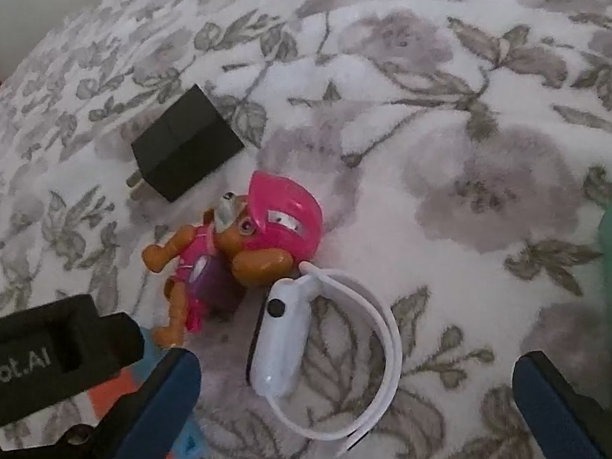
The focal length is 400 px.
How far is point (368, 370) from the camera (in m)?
0.135
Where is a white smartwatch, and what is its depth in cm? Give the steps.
Pixel: (280, 337)
Opposite edges: (258, 319), (395, 392)
Size in pixels = √((395 − 258)² + (392 − 319)²) = 155 px
Physical size ≈ 4.8 cm
Depth = focal length × physical size ÷ size in pixels = 400 × 4.8 ÷ 155 = 12.4 cm
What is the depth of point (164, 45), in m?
0.294
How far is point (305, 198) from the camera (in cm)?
14.3
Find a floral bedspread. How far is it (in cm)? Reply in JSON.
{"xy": [523, 122], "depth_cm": 15.3}
